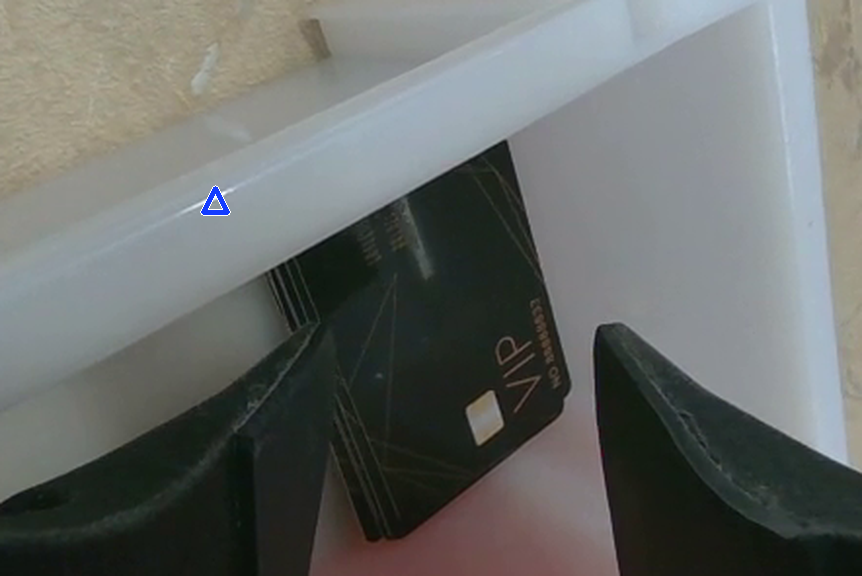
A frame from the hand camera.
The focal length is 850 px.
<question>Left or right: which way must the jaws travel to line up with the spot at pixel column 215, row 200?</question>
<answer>Left.</answer>
